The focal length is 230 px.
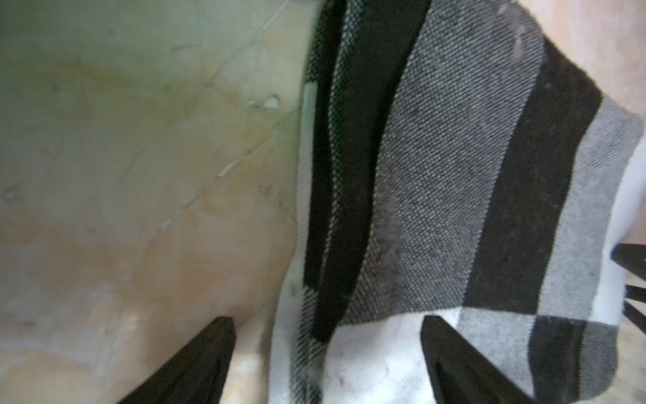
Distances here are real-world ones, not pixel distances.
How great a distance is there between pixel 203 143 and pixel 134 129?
0.022 metres

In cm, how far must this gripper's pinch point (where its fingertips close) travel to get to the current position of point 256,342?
3.3

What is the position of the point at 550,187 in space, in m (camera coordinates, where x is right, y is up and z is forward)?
(0.145, 0.007, 0.145)

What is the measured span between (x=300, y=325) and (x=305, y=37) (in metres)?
0.116

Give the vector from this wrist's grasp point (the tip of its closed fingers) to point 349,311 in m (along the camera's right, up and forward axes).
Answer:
(0.010, 0.008, -0.003)

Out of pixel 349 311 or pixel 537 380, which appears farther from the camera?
pixel 537 380

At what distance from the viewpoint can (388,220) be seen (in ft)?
0.328

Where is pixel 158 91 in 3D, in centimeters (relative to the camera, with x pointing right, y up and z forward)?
(-5.9, 3.6, 8.0)

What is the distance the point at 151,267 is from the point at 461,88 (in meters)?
0.149

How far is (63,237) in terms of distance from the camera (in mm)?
74

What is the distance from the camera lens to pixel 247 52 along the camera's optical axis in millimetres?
90

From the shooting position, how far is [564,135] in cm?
14.3

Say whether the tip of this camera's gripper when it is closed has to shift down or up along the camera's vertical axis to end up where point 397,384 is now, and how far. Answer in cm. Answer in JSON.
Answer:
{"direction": "down", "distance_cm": 3.2}

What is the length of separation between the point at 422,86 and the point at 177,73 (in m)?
0.098

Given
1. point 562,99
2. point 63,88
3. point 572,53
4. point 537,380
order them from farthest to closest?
1. point 572,53
2. point 537,380
3. point 562,99
4. point 63,88

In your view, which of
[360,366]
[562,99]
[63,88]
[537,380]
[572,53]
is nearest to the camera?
[63,88]

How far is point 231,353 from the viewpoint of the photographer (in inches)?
3.78

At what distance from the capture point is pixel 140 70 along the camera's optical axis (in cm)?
7.8

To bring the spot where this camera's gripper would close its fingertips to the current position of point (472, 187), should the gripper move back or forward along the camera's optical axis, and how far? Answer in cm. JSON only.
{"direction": "forward", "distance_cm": 2.4}

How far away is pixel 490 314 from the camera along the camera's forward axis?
13.3cm

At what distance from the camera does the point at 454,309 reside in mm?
121

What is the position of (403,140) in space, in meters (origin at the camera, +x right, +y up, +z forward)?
(0.035, 0.024, 0.101)

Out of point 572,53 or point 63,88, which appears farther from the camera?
point 572,53

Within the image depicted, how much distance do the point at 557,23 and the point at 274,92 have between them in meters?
0.221

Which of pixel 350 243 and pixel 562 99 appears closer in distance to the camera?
pixel 350 243

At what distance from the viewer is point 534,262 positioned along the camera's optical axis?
145mm
